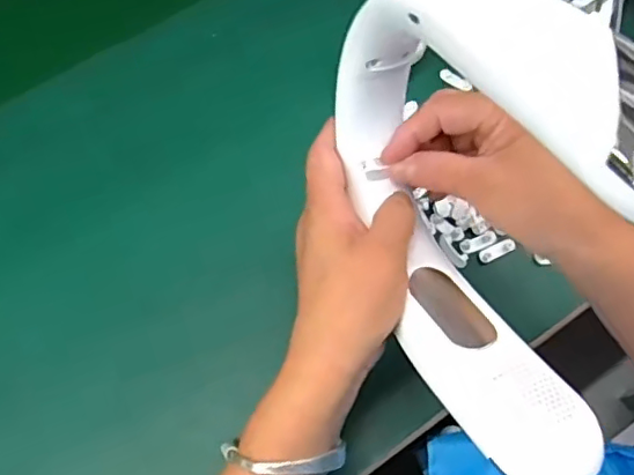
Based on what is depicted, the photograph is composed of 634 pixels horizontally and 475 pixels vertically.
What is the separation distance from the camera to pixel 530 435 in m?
0.291

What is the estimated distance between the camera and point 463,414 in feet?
1.024

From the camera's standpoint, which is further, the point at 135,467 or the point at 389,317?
the point at 135,467

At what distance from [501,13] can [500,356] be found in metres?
0.169

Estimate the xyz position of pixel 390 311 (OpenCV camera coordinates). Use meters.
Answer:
(0.038, 0.037, 0.332)

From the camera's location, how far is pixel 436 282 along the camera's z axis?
0.357 m

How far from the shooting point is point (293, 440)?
0.331 meters

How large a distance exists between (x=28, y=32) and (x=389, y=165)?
1.458 ft

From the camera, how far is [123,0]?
2.167 feet

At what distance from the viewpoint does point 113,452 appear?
1.511ft

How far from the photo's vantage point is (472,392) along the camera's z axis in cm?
31.2

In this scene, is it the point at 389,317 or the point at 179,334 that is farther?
the point at 179,334

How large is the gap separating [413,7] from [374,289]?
13.7 centimetres

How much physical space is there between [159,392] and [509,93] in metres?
0.355

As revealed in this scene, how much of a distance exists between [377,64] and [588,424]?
0.642 ft

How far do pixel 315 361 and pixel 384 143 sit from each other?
4.82 inches

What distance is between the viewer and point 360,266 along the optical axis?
32.1 centimetres

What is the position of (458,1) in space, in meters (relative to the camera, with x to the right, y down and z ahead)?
(0.052, -0.086, 0.230)

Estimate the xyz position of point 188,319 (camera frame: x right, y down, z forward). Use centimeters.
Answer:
(-9.2, 5.9, 49.1)

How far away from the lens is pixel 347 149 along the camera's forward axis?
0.360 m
